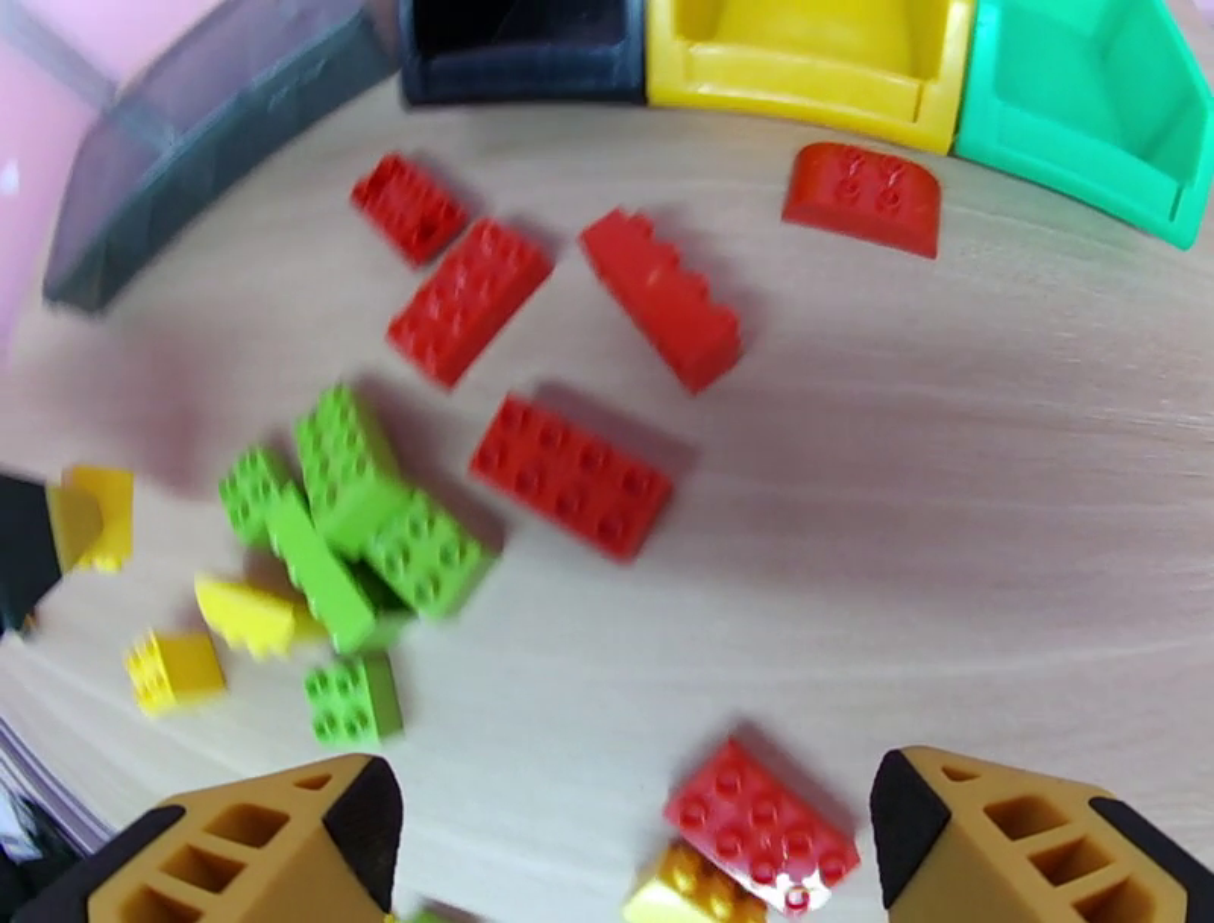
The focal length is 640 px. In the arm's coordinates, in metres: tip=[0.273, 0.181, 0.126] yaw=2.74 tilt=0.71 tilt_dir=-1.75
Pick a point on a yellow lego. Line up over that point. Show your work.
Yellow lego: pixel (175, 671)
Going straight down, the gripper lands at: (701, 697)
Gap right in the picture ≈ -0.220 m
Gap up in the picture ≈ -0.008 m (measured in the arm's xy plane; from this camera angle, the point appears above the landing spot)
Picture right, in the arm's axes = (cos(yaw), sin(yaw)) = (cos(2.74), sin(2.74)) = (-0.920, 0.391)
Picture up, in the arm's axes = (-sin(yaw), cos(yaw)) = (-0.391, -0.920)
Move = gap right × picture right + gap up × picture up = -0.220 × (-0.920, 0.391) + (-0.008) × (-0.391, -0.920) = (0.206, -0.079) m
Target = tip + move = (0.273, 0.181) + (0.206, -0.079) = (0.479, 0.102) m
Distance to move = √(0.206² + (-0.079)²) = 0.221 m
Lined up before moving (within 0.02 m)? 0.221 ≥ 0.02, so no
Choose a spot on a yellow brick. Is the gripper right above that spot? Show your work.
Yellow brick: pixel (263, 623)
Going straight down, the gripper lands at: (701, 697)
Gap right in the picture ≈ -0.161 m
Gap up in the picture ≈ 0.020 m
Picture right, in the arm's axes = (cos(yaw), sin(yaw)) = (cos(2.74), sin(2.74)) = (-0.920, 0.391)
Picture up, in the arm's axes = (-sin(yaw), cos(yaw)) = (-0.391, -0.920)
Move = gap right × picture right + gap up × picture up = -0.161 × (-0.920, 0.391) + 0.020 × (-0.391, -0.920) = (0.140, -0.081) m
Target = tip + move = (0.273, 0.181) + (0.140, -0.081) = (0.413, 0.100) m
Distance to move = √(0.140² + (-0.081)²) = 0.162 m
Lined up (within 0.02 m)? 0.162 ≥ 0.02, so no
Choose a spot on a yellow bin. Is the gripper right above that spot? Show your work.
Yellow bin: pixel (900, 40)
Going straight down, the gripper lands at: (701, 697)
Gap right in the picture ≈ 0.115 m
Gap up in the picture ≈ 0.286 m
Picture right, in the arm's axes = (cos(yaw), sin(yaw)) = (cos(2.74), sin(2.74)) = (-0.920, 0.391)
Picture up, in the arm's axes = (-sin(yaw), cos(yaw)) = (-0.391, -0.920)
Move = gap right × picture right + gap up × picture up = 0.115 × (-0.920, 0.391) + 0.286 × (-0.391, -0.920) = (-0.218, -0.218) m
Target = tip + move = (0.273, 0.181) + (-0.218, -0.218) = (0.055, -0.037) m
Distance to move = √((-0.218)² + (-0.218)²) = 0.308 m
Lined up (within 0.02 m)? 0.308 ≥ 0.02, so no
